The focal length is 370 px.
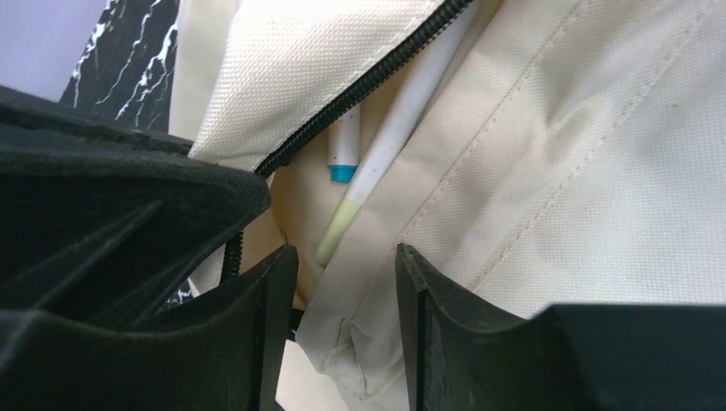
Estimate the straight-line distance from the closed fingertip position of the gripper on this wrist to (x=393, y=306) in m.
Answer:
0.03

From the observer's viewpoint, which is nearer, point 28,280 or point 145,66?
point 28,280

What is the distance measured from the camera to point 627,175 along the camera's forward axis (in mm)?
115

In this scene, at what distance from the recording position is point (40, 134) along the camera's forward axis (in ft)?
0.23

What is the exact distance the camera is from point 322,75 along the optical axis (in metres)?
0.10

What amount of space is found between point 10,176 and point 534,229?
0.437 feet

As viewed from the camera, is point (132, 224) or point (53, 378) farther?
point (132, 224)

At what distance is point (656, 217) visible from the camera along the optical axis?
11.2 cm

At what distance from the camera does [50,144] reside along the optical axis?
68 mm

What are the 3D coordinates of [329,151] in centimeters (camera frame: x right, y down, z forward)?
(-1.5, -2.5, 15.9)

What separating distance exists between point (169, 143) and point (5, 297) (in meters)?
0.05

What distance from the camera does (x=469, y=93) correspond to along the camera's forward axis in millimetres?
133

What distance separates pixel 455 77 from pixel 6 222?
131mm

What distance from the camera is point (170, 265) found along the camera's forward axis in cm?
10.0

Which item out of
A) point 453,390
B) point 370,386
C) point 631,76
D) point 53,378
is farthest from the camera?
point 370,386

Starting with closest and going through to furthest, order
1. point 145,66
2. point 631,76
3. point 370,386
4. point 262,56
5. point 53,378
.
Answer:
point 53,378 < point 262,56 < point 631,76 < point 370,386 < point 145,66

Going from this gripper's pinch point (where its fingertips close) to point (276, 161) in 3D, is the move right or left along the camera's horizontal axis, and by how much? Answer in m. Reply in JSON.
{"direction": "left", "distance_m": 0.019}

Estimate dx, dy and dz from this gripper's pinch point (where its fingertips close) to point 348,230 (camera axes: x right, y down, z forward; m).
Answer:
(0.001, -0.009, 0.004)

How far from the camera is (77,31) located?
0.36m

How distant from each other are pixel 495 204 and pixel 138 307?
112mm

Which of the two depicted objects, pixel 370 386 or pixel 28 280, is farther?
pixel 370 386

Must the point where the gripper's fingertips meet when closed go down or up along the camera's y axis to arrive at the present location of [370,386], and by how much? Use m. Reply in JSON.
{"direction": "down", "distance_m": 0.058}

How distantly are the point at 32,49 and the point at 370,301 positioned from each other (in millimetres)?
443

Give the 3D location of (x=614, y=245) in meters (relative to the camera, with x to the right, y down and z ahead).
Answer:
(0.080, 0.012, 0.118)

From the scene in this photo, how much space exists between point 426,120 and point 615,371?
118mm

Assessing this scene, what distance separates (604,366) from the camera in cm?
3.1

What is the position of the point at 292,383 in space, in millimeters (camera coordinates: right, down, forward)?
(-37, 89, 190)
